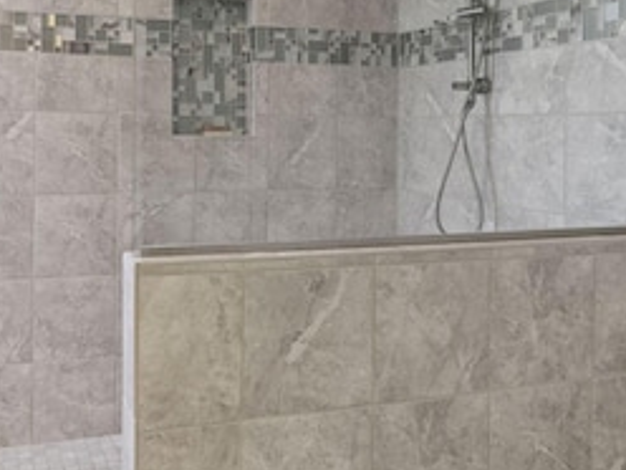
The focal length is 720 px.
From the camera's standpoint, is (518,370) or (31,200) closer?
(518,370)

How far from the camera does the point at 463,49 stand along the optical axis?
6.54 feet

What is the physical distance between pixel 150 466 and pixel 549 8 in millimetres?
1573

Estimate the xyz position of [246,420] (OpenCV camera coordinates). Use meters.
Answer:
(-0.16, 0.39, 1.62)

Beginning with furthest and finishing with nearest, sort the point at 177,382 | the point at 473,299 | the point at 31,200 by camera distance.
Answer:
the point at 31,200 → the point at 473,299 → the point at 177,382

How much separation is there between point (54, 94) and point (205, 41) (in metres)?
1.27

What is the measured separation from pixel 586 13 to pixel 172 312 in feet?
4.66

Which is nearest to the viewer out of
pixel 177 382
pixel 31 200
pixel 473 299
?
pixel 177 382

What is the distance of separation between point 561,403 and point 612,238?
0.44 m

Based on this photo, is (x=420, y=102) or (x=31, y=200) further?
(x=31, y=200)

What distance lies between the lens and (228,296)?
5.17 ft

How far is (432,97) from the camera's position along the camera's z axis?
6.49ft

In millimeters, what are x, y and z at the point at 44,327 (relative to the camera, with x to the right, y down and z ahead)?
(-1062, 357, 2774)

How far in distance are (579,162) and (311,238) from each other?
33.9 inches

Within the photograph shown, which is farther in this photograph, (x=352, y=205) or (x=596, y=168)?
(x=596, y=168)

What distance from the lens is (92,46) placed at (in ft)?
8.88

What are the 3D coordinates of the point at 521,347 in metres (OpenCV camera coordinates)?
(0.49, 0.26, 1.91)

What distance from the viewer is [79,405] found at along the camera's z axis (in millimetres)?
2881

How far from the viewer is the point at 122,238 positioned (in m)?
2.85

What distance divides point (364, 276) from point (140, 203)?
0.54 metres

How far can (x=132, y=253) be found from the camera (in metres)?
1.54

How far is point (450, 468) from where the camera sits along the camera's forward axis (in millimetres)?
1863

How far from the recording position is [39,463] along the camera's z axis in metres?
2.70
